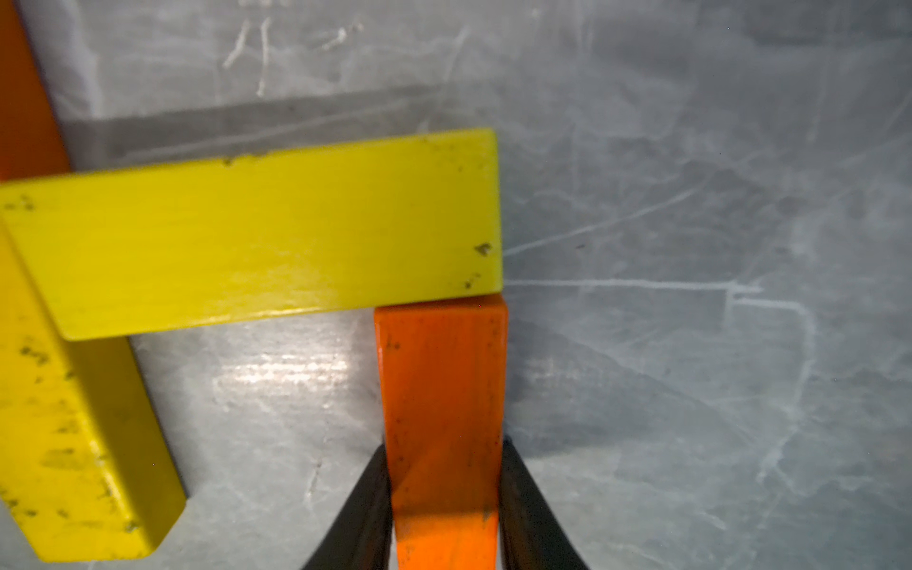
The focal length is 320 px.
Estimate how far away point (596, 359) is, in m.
0.089
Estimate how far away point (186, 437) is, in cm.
9.2
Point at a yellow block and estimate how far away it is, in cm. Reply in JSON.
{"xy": [90, 483], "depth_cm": 7.7}
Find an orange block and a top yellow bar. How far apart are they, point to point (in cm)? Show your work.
Orange block: pixel (441, 341), depth ≈ 7.0 cm
Top yellow bar: pixel (359, 224), depth ≈ 6.1 cm
Difference across the image ≈ 2.7 cm
Depth difference = 7.0 - 6.1 = 0.9 cm
Straight-line distance = √(difference across the image² + depth difference²) = √(2.7² + 0.9²) = 2.8 cm
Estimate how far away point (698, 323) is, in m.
0.087
